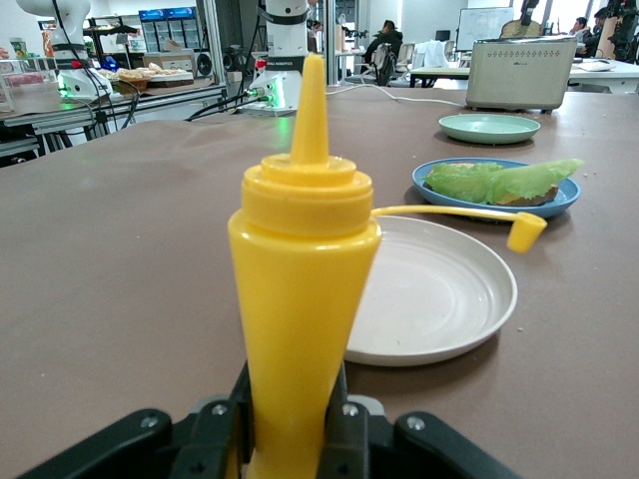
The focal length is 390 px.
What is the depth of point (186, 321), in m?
0.289
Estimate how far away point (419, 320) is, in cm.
27.7
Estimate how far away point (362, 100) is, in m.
1.266
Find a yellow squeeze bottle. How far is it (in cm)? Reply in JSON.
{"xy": [305, 235], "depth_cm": 8.2}
